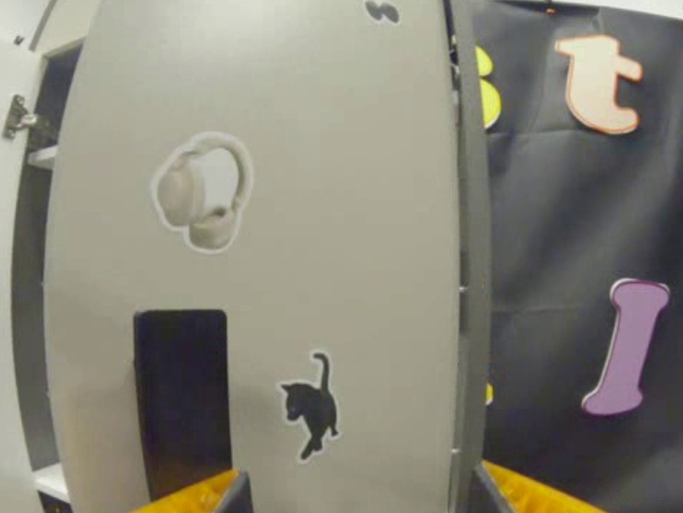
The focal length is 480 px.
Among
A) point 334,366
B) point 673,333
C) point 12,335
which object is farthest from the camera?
point 673,333

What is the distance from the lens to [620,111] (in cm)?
78.9

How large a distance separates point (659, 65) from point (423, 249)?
3.087 feet

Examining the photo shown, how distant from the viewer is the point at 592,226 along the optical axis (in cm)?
78.7

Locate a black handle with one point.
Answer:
(182, 398)

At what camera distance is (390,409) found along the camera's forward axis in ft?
0.89

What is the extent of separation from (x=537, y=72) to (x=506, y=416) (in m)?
0.82

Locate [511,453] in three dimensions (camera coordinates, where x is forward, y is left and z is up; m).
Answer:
(0.778, -0.334, -0.429)

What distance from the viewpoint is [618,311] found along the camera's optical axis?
75.0cm

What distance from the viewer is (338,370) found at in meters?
0.24

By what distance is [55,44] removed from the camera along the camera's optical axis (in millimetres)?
462

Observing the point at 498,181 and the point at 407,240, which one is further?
the point at 498,181

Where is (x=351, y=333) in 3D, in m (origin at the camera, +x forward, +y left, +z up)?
(0.252, -0.006, -0.048)

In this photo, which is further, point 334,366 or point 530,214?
point 530,214

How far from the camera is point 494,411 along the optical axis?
2.609 feet

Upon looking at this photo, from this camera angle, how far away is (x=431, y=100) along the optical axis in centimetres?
31.3

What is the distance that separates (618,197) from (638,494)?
69.8cm

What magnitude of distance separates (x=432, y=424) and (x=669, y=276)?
716 mm
